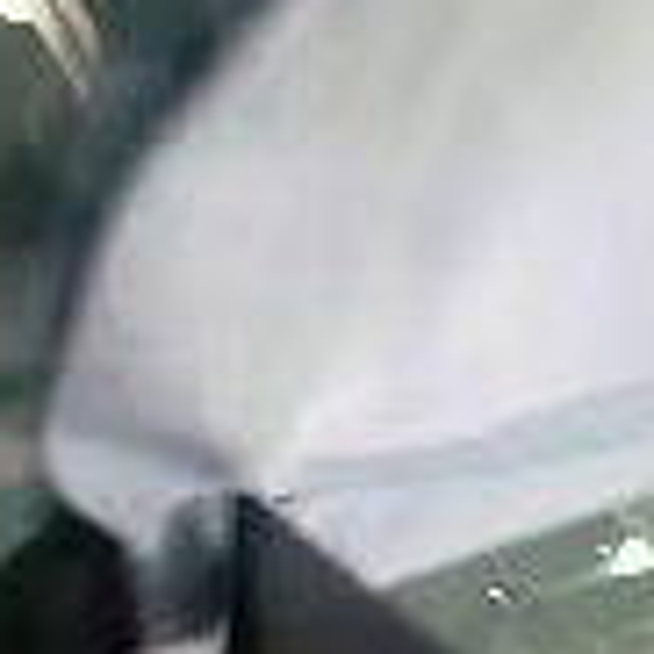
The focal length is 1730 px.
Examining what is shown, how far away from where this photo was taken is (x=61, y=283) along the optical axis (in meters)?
0.16

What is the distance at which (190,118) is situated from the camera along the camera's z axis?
0.15 m

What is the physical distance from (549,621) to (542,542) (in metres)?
0.03

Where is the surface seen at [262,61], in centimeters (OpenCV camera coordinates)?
(-0.6, -2.3, 15.2)

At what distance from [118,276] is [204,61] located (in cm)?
2.5

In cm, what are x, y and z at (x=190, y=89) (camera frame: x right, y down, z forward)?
(-1.2, -2.1, 14.9)

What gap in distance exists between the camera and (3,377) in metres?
0.16

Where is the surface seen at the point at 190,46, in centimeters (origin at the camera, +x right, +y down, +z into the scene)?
(-1.2, -2.4, 14.5)

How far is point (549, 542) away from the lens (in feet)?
0.91

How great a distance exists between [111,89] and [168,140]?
0.01m

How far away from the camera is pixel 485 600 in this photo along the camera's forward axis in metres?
0.28

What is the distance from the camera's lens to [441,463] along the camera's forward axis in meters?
0.23

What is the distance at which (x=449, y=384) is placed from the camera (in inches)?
8.54

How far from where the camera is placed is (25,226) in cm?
14.9

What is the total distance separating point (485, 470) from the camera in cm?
24.2
